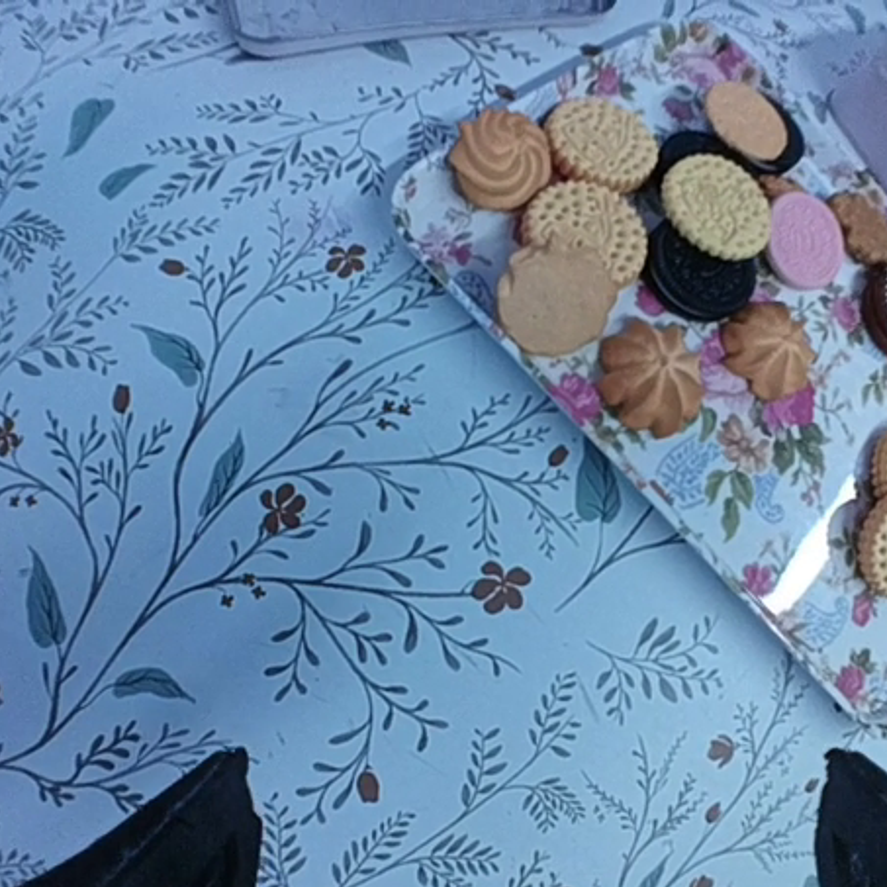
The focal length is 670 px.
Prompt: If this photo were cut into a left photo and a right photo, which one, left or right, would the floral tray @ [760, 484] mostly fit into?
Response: right

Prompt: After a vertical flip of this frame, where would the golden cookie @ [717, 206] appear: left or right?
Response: right

